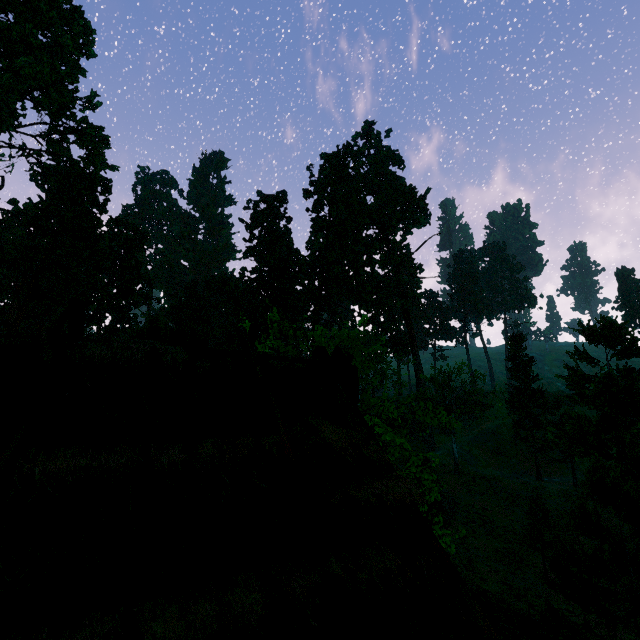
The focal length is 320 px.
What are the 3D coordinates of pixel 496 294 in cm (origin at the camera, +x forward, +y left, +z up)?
(7356, -4057, 586)

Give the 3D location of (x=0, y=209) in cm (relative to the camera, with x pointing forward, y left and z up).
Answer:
(3045, 3041, 1052)

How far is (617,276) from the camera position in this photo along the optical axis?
68125 millimetres

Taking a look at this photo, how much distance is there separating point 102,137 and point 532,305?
78865 mm

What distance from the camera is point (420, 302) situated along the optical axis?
43312 mm

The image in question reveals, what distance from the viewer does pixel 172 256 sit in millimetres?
67250

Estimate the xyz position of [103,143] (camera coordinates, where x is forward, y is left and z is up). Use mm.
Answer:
(34750, 23511, 19167)

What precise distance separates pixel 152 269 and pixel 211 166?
31.9 meters

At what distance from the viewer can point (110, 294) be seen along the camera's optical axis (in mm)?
32438

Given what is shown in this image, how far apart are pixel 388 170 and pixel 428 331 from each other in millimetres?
33317

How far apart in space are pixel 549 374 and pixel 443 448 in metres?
54.0

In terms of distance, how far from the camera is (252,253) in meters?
44.9

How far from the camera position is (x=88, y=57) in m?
34.8

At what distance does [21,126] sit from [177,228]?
133ft

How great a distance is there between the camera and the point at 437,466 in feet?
110

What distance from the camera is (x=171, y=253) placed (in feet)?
221

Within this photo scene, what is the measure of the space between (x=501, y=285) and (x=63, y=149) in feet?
256

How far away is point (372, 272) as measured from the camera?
56.0 m
